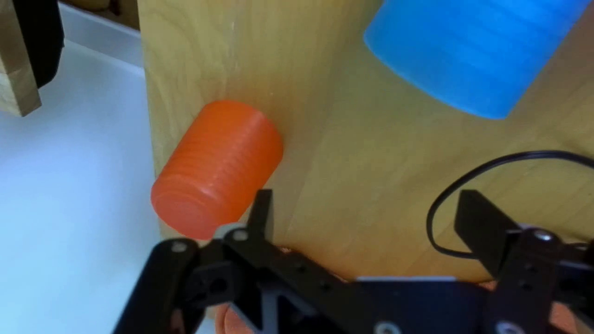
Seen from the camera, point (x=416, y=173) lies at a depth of 25.5 cm.
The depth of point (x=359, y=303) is 7.6 cm.
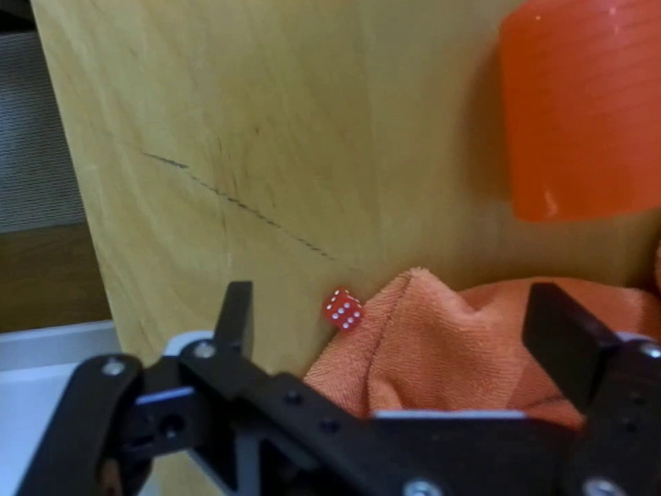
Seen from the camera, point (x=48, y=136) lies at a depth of 94.8 cm.
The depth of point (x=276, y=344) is 26.9 cm.
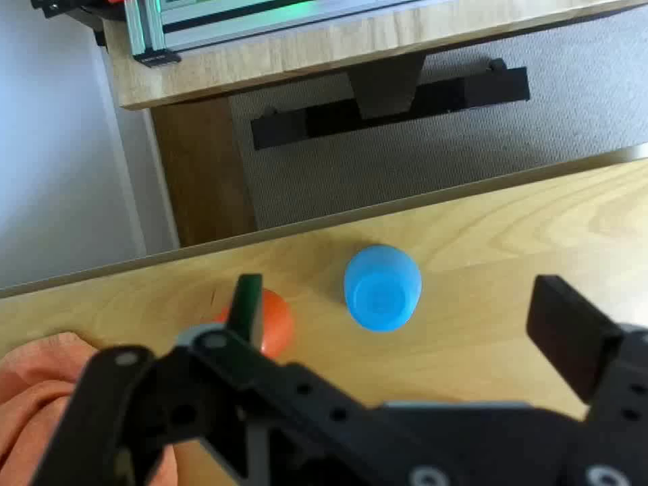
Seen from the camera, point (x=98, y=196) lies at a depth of 104.1 cm.
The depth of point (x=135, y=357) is 10.5 cm.
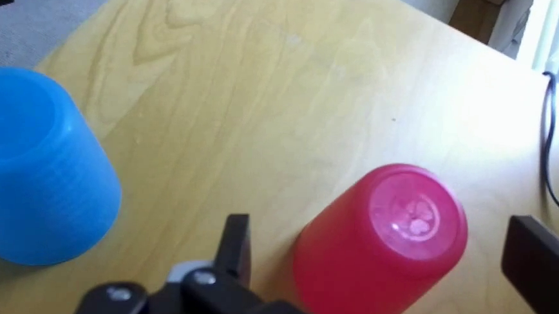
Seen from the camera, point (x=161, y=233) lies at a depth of 26.8 cm.
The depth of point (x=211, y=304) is 10.4 cm.
